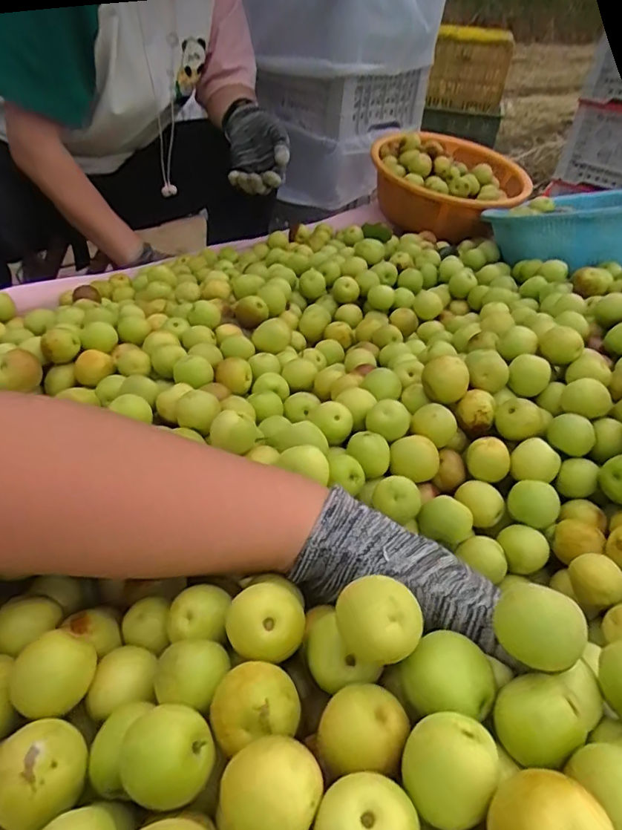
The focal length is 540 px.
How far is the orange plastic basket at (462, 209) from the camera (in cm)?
85.5
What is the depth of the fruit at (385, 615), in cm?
20.1
